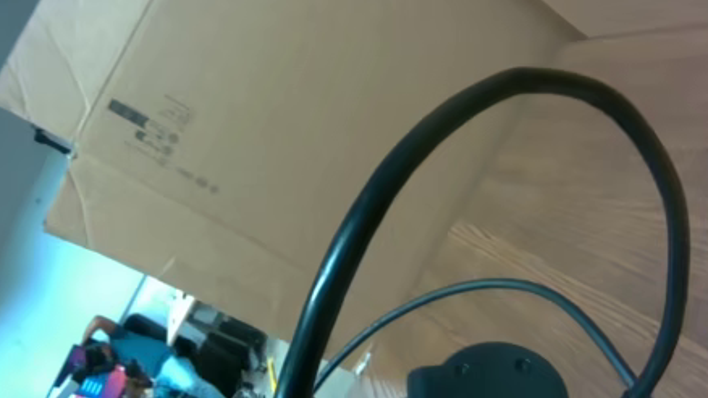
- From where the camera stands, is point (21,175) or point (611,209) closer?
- It looks like point (611,209) is nearer.
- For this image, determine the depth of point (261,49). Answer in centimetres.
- Maybe 89.3 centimetres.
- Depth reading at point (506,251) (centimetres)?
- Somewhere near 86.3 centimetres.
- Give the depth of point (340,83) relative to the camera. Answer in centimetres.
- Estimated at 95.0 centimetres.
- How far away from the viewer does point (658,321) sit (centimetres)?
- It's 59.8 centimetres away.
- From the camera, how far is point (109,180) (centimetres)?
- Maybe 85.7 centimetres.
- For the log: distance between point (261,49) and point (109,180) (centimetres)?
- The distance is about 34.3 centimetres.
